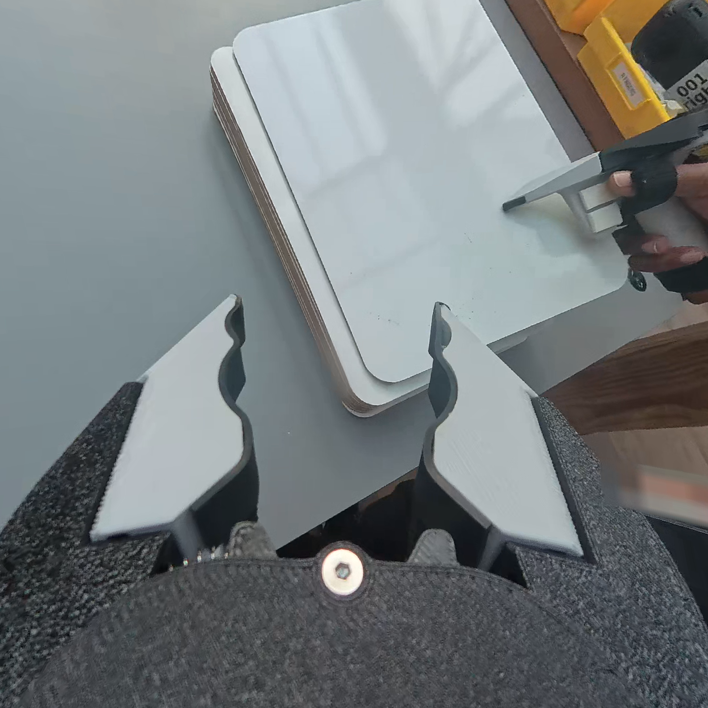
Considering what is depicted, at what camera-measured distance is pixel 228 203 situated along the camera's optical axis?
0.949 feet

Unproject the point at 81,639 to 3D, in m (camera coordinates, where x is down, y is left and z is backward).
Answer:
(0.036, 0.034, -0.045)

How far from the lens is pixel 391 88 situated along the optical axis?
0.973 ft

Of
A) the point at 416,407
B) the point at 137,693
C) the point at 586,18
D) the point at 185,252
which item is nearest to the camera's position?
the point at 137,693

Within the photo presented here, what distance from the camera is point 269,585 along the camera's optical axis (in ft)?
0.167

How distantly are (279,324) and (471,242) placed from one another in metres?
0.164

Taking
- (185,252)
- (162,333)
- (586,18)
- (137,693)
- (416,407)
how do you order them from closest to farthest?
1. (137,693)
2. (162,333)
3. (185,252)
4. (416,407)
5. (586,18)

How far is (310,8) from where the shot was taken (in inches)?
15.26

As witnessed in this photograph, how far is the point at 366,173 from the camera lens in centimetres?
28.1

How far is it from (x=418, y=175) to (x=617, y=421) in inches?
35.31

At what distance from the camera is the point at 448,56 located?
1.024 feet

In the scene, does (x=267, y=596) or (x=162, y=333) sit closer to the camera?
(x=267, y=596)

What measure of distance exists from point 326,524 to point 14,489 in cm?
19.3

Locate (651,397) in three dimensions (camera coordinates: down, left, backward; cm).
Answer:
(9.2, -64.5, -82.4)

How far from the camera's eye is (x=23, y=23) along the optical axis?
259 millimetres

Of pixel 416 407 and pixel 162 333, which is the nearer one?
pixel 162 333

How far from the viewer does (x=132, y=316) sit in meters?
0.239

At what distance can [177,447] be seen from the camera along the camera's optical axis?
74 millimetres

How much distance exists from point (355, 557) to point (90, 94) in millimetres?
380

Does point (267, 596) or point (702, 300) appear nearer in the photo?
point (267, 596)

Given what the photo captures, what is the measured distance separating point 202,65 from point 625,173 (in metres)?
0.362

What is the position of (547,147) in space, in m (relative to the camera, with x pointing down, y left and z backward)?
(-0.182, -0.169, -0.317)

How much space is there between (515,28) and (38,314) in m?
0.739
